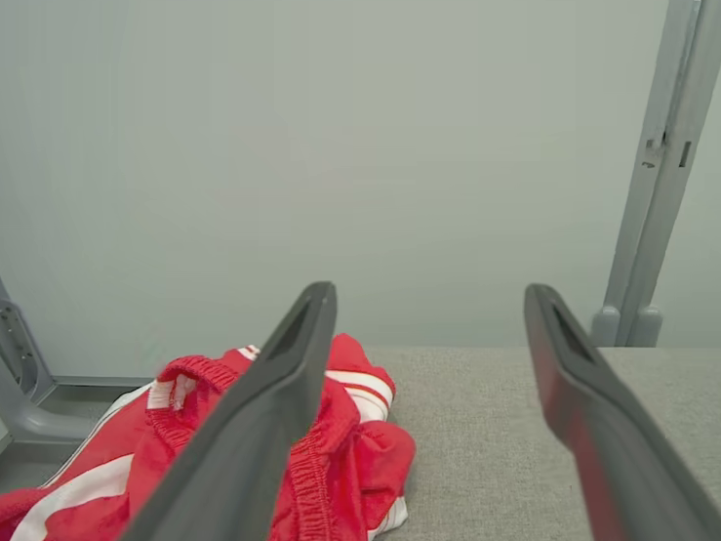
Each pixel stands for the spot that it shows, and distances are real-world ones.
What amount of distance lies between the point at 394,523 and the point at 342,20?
54.5cm

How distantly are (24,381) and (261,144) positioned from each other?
0.58 metres

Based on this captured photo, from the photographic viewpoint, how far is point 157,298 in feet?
2.65

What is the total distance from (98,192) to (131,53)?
212 mm

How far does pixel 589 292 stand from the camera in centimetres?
70.5

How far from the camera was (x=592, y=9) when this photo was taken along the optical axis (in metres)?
0.54

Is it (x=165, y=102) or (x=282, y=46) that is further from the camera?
(x=165, y=102)

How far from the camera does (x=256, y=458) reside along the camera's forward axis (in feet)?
0.23

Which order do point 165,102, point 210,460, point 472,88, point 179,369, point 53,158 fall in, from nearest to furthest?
1. point 210,460
2. point 179,369
3. point 472,88
4. point 165,102
5. point 53,158

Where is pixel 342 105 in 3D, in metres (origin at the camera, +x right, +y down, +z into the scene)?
(-0.021, -0.215, 0.628)

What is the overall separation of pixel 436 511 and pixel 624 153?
53.6 centimetres

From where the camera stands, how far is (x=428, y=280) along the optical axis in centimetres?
73.1

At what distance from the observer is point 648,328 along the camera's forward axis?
2.362ft

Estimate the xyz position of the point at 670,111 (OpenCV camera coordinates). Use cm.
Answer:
(40.4, -20.8, 57.6)

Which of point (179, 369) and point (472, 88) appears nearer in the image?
point (179, 369)

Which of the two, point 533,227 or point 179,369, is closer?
point 179,369

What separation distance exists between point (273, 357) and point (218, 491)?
0.087 ft

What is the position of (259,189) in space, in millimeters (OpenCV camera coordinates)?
(-141, -115, 699)

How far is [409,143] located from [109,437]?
473mm

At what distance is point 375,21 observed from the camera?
577 millimetres

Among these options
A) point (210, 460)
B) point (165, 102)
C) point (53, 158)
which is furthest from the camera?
point (53, 158)

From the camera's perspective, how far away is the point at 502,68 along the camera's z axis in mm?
580

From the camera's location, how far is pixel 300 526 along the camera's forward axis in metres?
0.24
